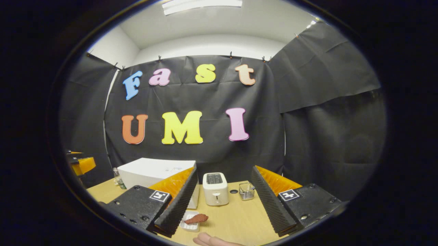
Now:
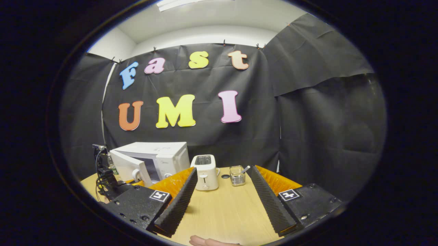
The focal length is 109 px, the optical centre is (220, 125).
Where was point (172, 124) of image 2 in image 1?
[179, 141]
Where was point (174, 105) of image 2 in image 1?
[181, 121]
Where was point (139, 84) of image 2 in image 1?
[144, 96]
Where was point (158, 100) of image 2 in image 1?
[163, 115]
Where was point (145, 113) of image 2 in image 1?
[150, 128]
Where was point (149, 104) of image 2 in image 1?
[154, 118]
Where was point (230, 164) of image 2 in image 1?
[237, 180]
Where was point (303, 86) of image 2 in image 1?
[309, 104]
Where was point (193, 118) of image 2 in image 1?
[200, 135]
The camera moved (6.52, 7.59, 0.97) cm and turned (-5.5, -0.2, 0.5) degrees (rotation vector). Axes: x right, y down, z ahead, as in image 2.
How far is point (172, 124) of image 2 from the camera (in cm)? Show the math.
Match in image 1: (179, 141)
Lens distortion: small
With the camera's turn undone = (179, 141) rotated by (5.5, 0.2, -0.5) degrees = (180, 131)
Disparity in x = 180 - 172 = 8 px, too small to triangulate
Estimated depth: about 85.8 cm
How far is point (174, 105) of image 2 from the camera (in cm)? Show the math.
Match in image 1: (181, 121)
Lens distortion: too large to triangulate
Estimated depth: about 86.6 cm
